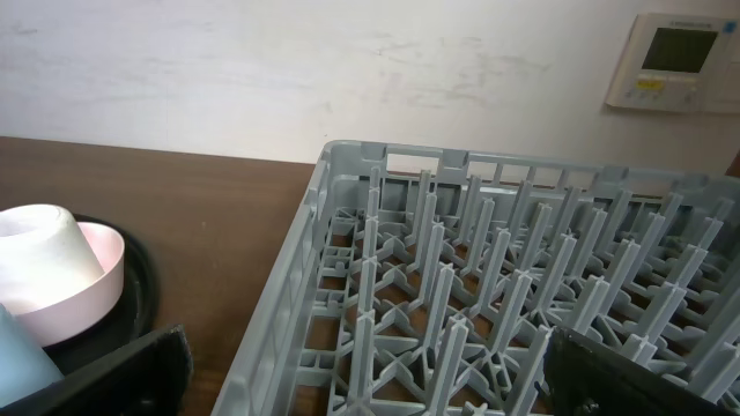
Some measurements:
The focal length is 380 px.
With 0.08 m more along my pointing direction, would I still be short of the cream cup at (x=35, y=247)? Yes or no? Yes
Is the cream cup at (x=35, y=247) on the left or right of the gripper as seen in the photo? Left
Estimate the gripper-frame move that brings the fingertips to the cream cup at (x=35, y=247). Left: 0.229 m; down: 0.061 m; forward: 0.148 m
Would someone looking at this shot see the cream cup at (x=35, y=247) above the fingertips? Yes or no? Yes
